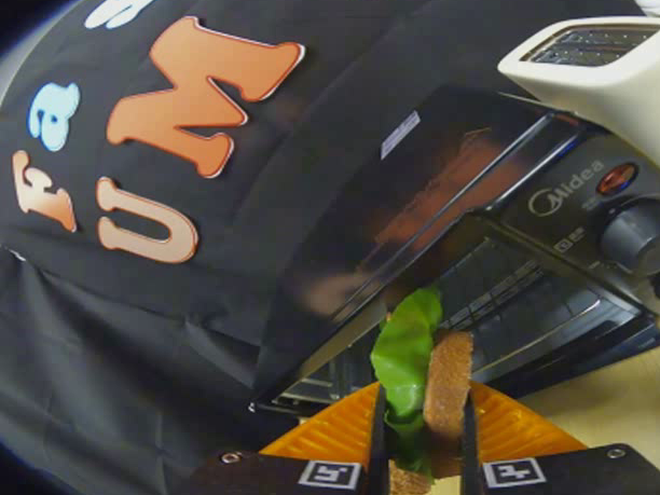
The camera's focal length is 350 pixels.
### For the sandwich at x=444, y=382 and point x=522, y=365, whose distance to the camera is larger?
Point x=522, y=365 is further away.

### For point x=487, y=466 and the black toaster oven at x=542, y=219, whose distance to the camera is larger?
The black toaster oven at x=542, y=219 is further away.

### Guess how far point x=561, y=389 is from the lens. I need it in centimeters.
About 20.3 centimeters from the camera.

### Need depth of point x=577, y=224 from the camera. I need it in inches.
Maybe 4.4 inches.

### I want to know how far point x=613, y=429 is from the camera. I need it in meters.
That's 0.147 meters.

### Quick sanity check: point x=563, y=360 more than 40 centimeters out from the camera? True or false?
false

